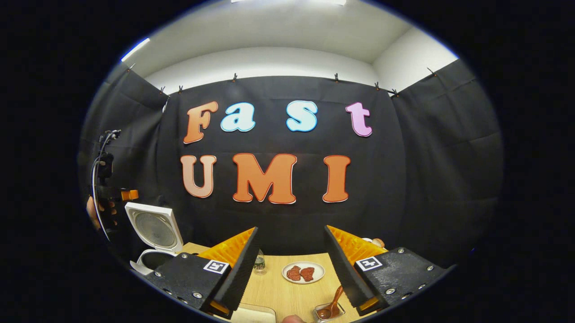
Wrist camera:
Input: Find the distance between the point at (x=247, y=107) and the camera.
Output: Looks like 81.4 centimeters.
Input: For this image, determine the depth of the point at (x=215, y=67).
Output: 85.6 centimeters.
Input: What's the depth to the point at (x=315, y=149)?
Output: It's about 79.9 centimeters away.
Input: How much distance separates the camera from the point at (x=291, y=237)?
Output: 75.0 centimeters, roughly.
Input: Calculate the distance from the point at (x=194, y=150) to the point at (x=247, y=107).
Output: The distance is about 46.2 centimeters.
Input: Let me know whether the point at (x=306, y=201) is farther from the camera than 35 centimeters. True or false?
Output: true
